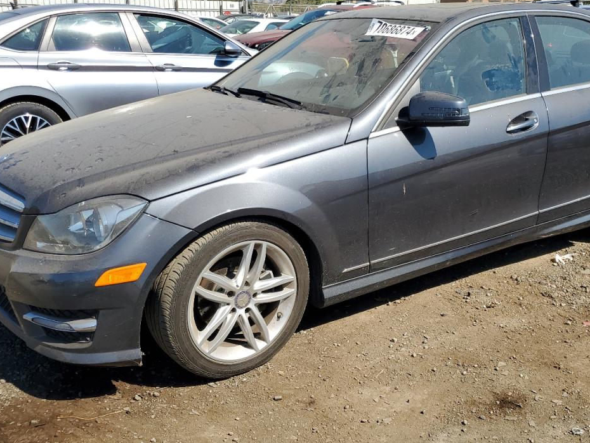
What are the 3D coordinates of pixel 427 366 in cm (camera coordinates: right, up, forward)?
(68, -74, 325)

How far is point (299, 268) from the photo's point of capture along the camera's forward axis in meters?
3.19

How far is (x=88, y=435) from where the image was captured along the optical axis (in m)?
2.76

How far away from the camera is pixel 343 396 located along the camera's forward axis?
3017mm

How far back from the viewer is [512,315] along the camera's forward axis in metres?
3.77

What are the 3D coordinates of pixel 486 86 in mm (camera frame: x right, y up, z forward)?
(1130, 794, 3725)

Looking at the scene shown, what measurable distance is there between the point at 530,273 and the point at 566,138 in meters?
0.96

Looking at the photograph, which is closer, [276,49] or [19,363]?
[19,363]

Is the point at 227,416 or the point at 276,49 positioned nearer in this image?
the point at 227,416

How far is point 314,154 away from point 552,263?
2279 millimetres

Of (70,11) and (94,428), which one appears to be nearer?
(94,428)

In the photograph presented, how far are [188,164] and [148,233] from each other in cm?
40

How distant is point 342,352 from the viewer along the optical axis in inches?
134

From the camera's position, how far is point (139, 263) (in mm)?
2745

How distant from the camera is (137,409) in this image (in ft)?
9.66

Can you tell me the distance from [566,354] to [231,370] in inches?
69.5

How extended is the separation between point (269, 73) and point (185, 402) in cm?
218

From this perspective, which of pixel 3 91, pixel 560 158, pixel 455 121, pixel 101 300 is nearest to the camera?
pixel 101 300

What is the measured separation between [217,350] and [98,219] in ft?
2.74

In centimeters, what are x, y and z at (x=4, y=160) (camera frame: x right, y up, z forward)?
(-152, 32, 346)

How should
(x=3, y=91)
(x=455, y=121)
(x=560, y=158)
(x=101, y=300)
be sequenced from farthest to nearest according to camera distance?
(x=3, y=91) → (x=560, y=158) → (x=455, y=121) → (x=101, y=300)

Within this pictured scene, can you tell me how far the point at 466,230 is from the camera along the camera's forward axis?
3686 mm

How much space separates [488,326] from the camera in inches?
143
